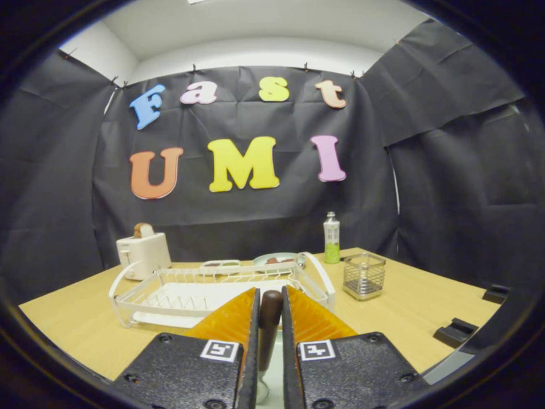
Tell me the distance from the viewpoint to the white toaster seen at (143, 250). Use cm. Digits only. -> 52.7
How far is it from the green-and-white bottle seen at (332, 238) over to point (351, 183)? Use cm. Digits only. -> 48.2
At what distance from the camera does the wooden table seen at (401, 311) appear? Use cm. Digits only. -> 28.0
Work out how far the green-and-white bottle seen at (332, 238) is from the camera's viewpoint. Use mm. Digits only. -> 699
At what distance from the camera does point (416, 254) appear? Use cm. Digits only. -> 82.3
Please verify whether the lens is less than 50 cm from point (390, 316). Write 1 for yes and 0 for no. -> 1
